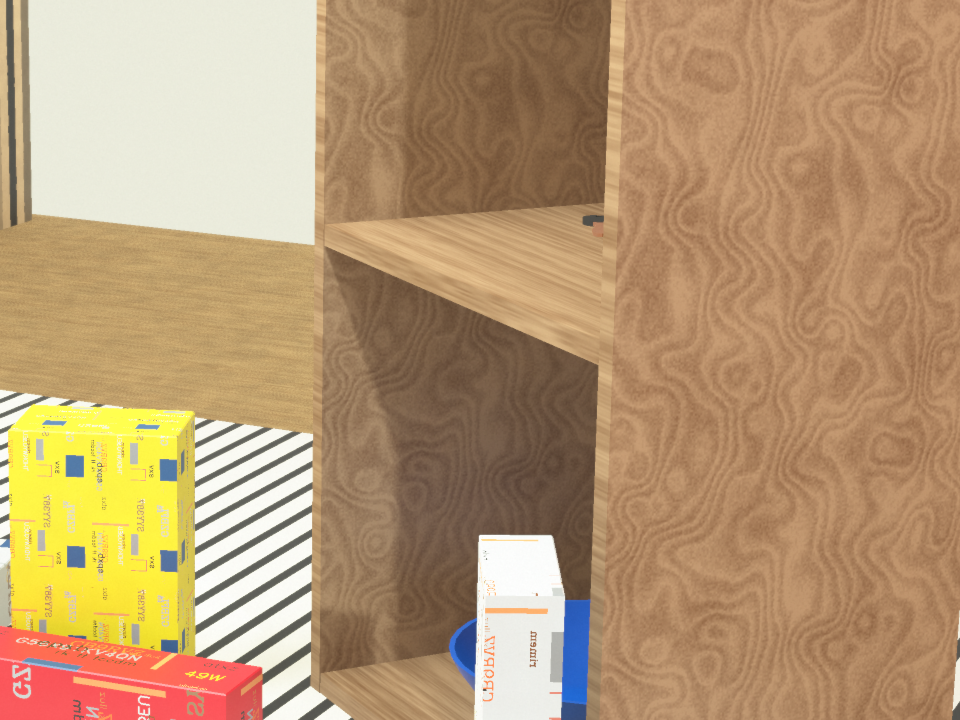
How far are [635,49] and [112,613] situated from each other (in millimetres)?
532

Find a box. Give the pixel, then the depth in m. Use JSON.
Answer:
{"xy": [104, 525], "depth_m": 1.522}

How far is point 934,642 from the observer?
135.6 centimetres

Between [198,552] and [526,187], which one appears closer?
[526,187]

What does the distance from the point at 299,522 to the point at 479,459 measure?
0.34 metres

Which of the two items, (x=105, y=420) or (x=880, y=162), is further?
(x=105, y=420)

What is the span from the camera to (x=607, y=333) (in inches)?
48.16

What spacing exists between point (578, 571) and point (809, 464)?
1.176 ft

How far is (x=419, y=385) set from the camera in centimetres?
154.2

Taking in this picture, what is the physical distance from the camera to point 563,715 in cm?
141.2

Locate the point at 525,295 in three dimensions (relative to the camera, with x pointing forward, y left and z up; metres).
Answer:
(1.320, -0.023, 0.032)

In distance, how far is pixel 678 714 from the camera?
128.6 centimetres

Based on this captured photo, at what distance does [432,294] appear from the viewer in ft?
5.03

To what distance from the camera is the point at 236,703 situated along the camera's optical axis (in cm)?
145.2

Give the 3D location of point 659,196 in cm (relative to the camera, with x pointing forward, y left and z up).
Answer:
(121.4, -8.3, 7.5)

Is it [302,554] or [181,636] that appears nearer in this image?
[181,636]

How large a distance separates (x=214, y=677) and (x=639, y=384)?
1.182ft

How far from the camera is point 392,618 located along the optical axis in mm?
1569
